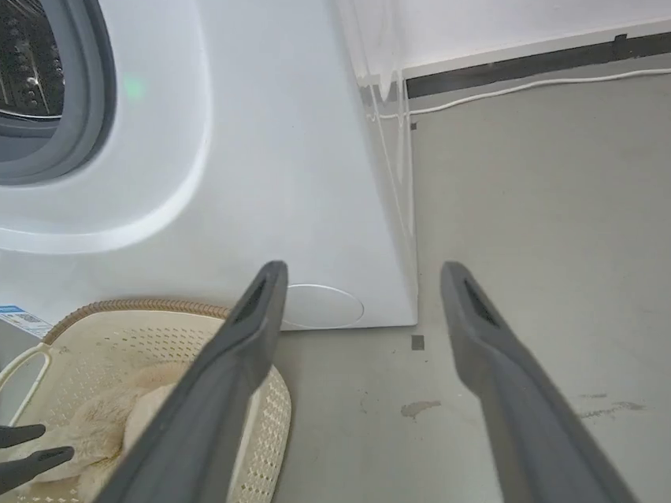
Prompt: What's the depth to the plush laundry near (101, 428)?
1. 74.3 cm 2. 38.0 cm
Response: 2

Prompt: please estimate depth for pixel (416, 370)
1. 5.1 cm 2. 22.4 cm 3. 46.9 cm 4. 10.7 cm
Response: 3

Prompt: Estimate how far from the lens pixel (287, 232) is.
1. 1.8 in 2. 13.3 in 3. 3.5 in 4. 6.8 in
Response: 2

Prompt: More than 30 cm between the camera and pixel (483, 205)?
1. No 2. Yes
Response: 2

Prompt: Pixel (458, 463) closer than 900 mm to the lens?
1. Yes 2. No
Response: 1

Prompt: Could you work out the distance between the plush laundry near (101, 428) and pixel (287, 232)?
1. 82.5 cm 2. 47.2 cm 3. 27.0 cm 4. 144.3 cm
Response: 3

